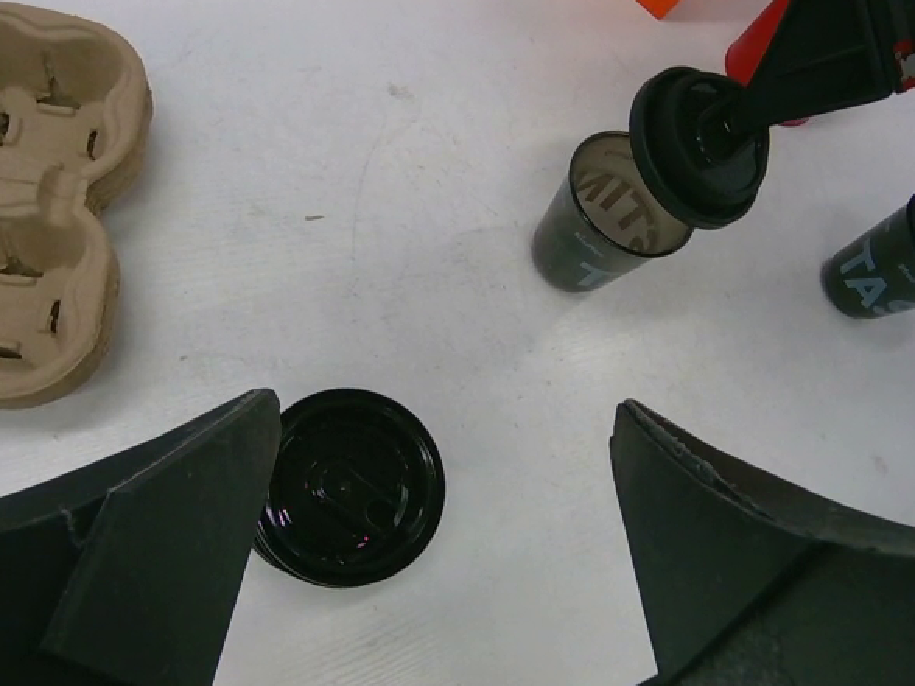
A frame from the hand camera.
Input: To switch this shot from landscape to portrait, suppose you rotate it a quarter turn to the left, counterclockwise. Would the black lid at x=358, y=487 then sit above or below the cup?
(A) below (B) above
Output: (A)
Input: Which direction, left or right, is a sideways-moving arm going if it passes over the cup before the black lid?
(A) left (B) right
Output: (A)
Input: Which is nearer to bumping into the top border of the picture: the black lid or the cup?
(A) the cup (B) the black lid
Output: (A)
